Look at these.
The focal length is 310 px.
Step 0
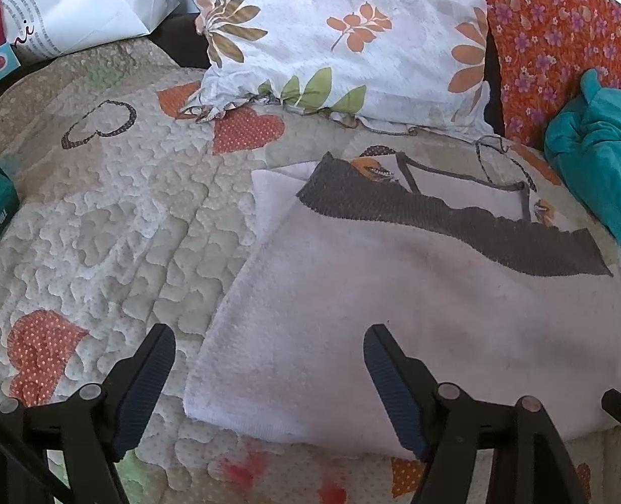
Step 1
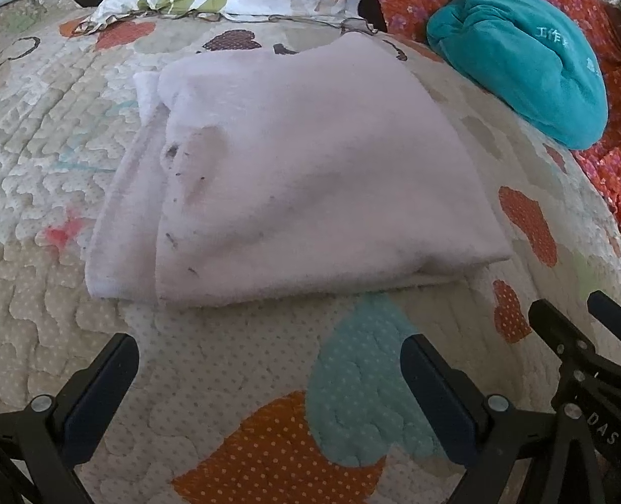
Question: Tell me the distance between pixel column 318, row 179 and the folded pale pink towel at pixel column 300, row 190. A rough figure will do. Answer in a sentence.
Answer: That's roughly 11 mm.

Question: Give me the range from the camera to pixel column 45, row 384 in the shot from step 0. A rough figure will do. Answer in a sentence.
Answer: Pixel column 45, row 384 in the shot from step 0 sits about 136 mm away.

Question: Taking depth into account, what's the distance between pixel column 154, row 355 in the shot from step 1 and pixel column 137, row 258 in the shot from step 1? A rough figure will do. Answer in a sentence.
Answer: That's roughly 46 mm.

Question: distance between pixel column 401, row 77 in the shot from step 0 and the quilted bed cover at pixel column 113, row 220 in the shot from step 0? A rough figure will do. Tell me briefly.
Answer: 356 mm or so.

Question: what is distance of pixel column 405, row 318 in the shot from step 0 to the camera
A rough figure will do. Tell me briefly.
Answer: 191 mm or so.

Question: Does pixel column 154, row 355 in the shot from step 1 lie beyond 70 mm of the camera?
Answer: yep

